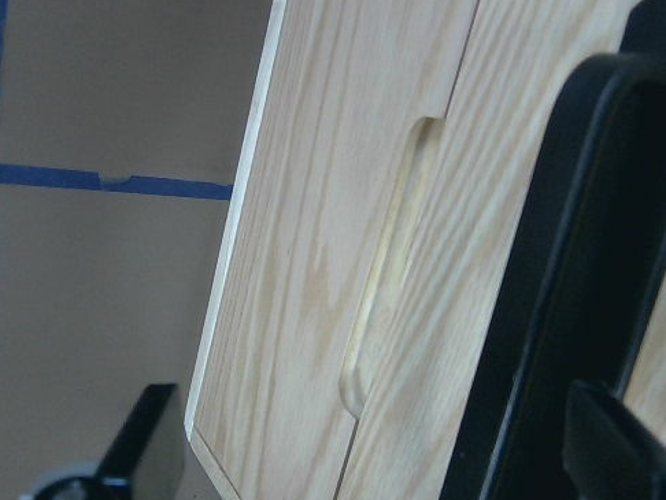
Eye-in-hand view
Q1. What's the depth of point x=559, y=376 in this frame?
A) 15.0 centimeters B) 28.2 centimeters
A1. A) 15.0 centimeters

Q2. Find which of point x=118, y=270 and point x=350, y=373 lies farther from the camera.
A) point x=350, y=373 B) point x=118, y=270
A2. B) point x=118, y=270

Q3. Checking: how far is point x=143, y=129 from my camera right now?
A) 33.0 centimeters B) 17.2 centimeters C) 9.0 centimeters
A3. A) 33.0 centimeters

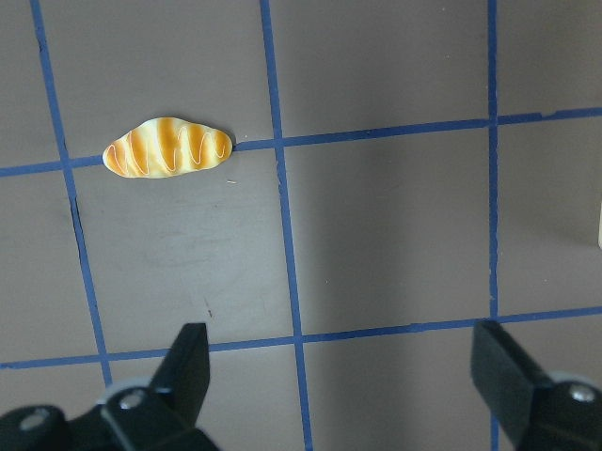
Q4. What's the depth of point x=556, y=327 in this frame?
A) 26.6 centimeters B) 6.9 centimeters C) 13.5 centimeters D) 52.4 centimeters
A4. D) 52.4 centimeters

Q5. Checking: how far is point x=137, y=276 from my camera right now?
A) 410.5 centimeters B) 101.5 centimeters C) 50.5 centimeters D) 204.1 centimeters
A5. C) 50.5 centimeters

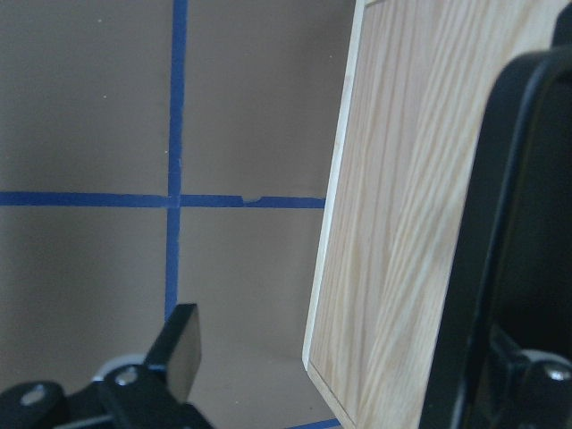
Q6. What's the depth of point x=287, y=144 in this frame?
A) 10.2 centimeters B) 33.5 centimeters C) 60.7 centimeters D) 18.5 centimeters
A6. B) 33.5 centimeters

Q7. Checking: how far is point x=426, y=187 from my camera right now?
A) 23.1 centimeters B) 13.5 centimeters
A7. A) 23.1 centimeters

